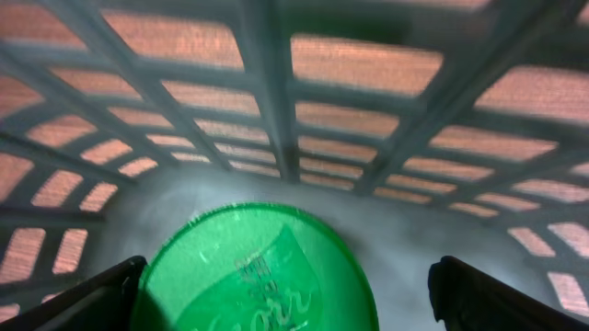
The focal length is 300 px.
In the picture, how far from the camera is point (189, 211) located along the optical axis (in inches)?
6.44

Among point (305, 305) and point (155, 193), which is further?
point (155, 193)

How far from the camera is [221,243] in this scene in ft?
0.25

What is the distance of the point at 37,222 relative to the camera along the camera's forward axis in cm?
12.5

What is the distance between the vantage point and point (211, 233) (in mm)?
78

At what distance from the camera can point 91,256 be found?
0.15 meters

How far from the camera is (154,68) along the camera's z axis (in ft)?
0.22

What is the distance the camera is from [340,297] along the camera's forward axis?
0.07 meters

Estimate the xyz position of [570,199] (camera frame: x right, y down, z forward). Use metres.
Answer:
(0.085, 0.010, 0.091)

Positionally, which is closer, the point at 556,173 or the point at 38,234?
the point at 556,173

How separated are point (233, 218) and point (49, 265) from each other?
0.378 ft

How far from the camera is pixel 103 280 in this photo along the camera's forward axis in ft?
0.24

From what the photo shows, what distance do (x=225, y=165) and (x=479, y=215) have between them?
0.12m

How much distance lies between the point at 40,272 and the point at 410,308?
174 mm

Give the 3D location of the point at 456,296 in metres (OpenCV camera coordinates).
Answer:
(0.046, 0.037, 0.084)

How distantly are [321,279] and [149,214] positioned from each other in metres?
0.12

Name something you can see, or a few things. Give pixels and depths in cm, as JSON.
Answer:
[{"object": "round green lid", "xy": [258, 275], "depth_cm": 7.5}]

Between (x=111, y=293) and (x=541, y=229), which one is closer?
(x=111, y=293)
